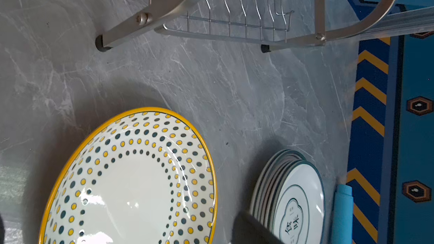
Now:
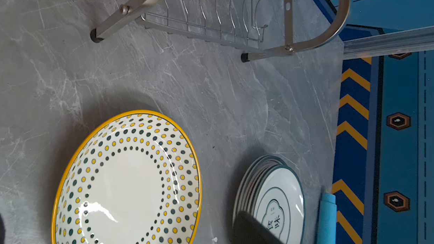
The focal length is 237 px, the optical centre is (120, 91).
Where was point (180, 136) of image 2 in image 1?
[192, 135]
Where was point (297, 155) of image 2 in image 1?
[313, 146]
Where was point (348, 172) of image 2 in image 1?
[364, 160]
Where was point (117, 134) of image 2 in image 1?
[117, 137]
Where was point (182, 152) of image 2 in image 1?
[194, 153]
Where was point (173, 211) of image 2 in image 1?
[183, 221]
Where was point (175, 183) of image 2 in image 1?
[185, 188]
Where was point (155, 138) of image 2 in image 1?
[162, 139]
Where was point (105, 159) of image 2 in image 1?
[104, 167]
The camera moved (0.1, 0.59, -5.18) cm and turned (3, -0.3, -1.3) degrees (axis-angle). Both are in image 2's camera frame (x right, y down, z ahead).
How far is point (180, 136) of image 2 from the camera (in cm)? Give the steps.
In image 1: (192, 135)
Lens distortion: small
Without the rotation = (192, 135) rotated by (-3, 0.3, 1.3) degrees = (193, 150)
Disparity in y = 150 - 136 = 14 px
Pixels from centre = 150 - 91 = 59 px
Depth = (focal length * move down - pixels from centre * move ahead) / disparity = (237 * 0.59 - 59 * (-5.18)) / 14 = (139.83 - (-305.62)) / 14 = 445.45 / 14 = 31.8 cm
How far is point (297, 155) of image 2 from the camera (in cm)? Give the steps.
In image 1: (313, 146)
Lens distortion: small
Without the rotation = (313, 146) rotated by (-3, 0.3, 1.3) degrees = (316, 164)
Disparity in x = 316 - 297 = 19 px
Pixels from centre = 316 - 120 = 196 px
Depth = (focal length * move right - pixels from centre * move ahead) / disparity = (237 * 0.1 - 196 * (-5.18)) / 19 = (23.7 - (-1015.28)) / 19 = 1038.98 / 19 = 54.7 cm
